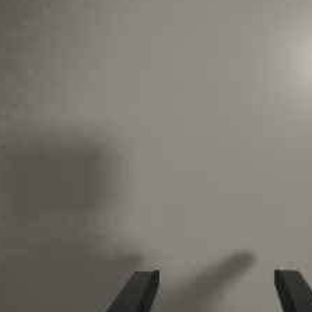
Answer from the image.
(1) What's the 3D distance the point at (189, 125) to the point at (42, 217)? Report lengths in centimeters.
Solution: Estimated: 8.0 centimeters.
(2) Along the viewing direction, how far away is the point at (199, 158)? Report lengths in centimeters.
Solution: The camera is 14.7 centimeters from the point at (199, 158).
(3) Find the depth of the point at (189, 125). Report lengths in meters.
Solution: It's 0.146 meters away.
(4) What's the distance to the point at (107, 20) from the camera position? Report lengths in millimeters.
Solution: 147 millimeters from the camera.
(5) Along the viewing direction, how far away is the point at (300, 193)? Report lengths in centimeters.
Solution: Close to 13.9 centimeters.
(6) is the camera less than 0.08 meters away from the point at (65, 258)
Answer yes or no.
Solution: No.
